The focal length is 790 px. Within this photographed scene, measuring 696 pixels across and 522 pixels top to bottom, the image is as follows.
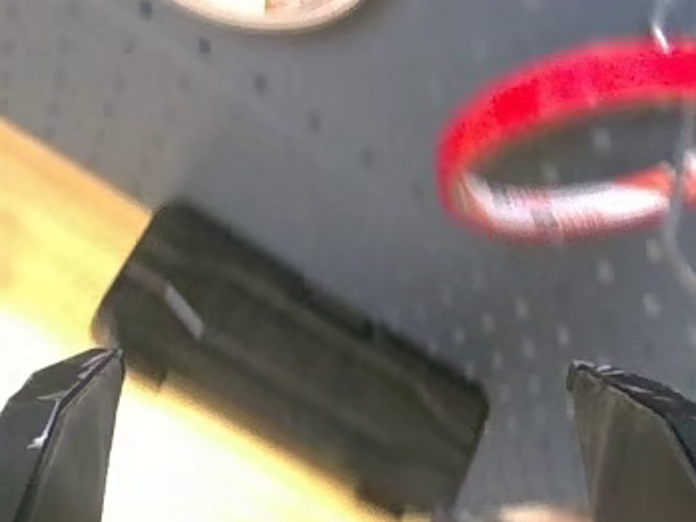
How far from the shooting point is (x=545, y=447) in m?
0.47

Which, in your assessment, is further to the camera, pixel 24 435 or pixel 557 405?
pixel 557 405

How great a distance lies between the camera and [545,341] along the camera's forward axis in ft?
1.23

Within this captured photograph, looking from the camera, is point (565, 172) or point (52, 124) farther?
point (52, 124)

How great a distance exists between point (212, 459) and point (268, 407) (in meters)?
0.04

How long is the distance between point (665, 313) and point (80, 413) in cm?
27.9

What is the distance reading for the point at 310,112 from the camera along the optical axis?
12.13 inches

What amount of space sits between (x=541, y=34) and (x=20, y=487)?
0.21 metres

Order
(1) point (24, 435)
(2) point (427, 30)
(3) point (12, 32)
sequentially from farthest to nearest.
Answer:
1. (3) point (12, 32)
2. (2) point (427, 30)
3. (1) point (24, 435)

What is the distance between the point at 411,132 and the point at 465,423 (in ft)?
0.60

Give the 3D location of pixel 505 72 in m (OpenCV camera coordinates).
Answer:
(0.048, -0.058, 0.257)

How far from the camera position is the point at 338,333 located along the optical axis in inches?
15.89

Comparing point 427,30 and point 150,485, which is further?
point 150,485

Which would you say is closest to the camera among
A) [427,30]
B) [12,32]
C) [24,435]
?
[24,435]

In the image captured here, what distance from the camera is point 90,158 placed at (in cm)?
40.0

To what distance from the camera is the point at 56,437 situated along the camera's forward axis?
0.09 metres

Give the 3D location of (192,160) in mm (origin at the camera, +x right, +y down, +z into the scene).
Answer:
(-73, -46, 367)

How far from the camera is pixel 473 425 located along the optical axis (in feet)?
1.37

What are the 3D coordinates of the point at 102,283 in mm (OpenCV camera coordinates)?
(-126, 12, 396)

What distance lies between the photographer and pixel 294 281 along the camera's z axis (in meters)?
0.40

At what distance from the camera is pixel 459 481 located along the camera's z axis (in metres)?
0.41

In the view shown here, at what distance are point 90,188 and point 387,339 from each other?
0.577 ft

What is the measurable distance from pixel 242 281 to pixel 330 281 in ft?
0.15
